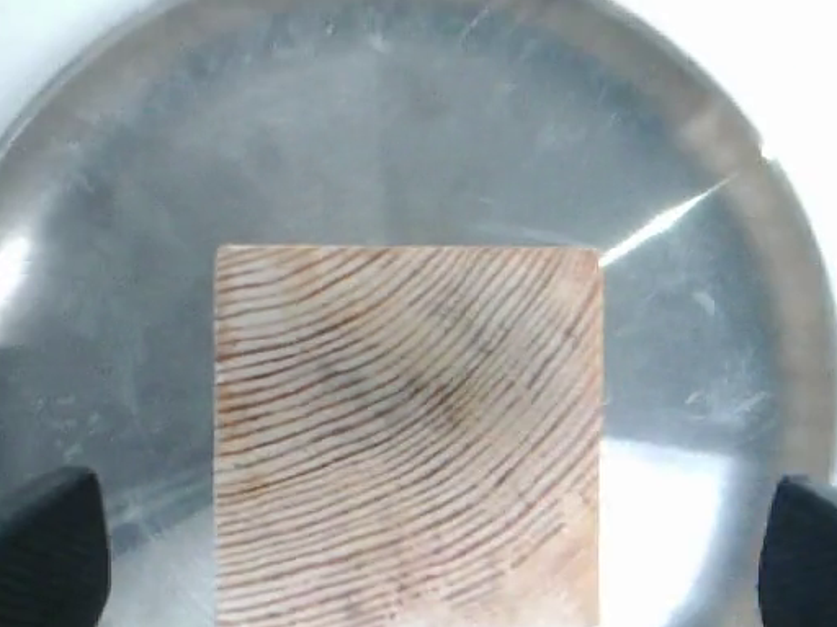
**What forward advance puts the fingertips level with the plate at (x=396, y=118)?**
Close to 5.6 in.

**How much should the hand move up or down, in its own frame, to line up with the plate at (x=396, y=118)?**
It's 2.1 in up.

